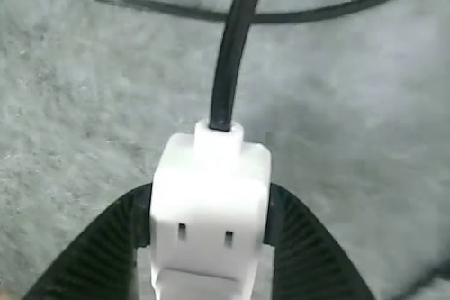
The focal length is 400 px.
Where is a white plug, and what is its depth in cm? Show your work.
Pixel: (210, 190)
Edges: (151, 230), (262, 240)
Apparent size = sqrt((262 - 151)^2 + (240 - 230)^2) = 111 px
Actual size: about 3.1 cm
Distance from the camera = focal length * actual size / apparent size = 400 * 3.1 / 111 = 11.2 cm
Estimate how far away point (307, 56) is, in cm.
14.0
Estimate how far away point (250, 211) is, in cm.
11.0
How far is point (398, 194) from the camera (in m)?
0.167
